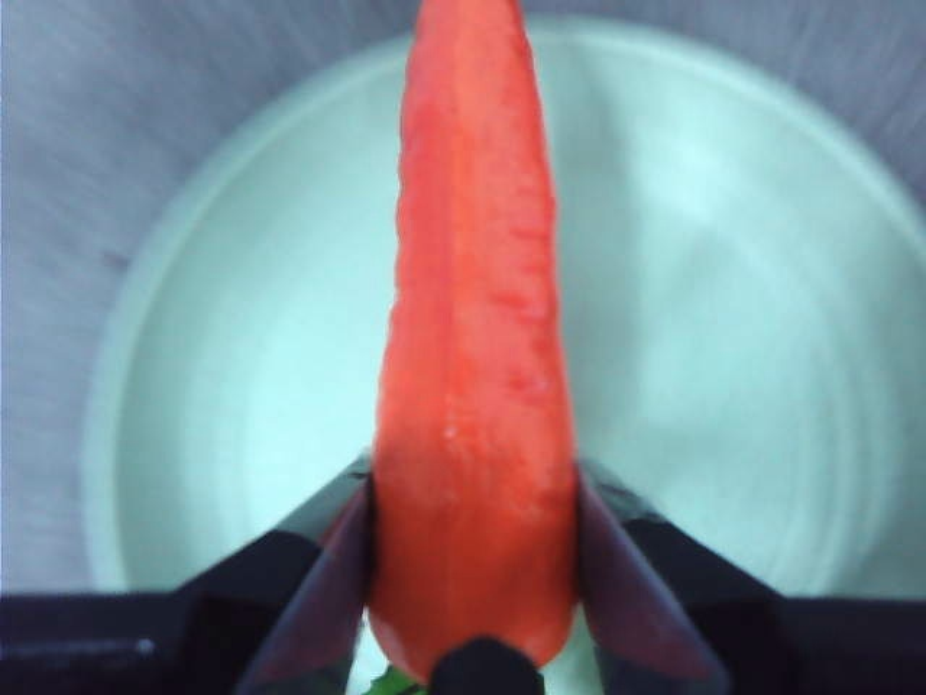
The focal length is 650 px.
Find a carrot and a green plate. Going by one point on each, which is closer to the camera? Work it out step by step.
Carrot: at (473, 471), depth ~ 10.4 cm
Green plate: at (744, 254), depth ~ 17.6 cm
Comparison: 10.4 < 17.6
Answer: carrot
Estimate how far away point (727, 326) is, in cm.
17.4
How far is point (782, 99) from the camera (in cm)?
17.1
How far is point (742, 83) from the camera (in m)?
0.168
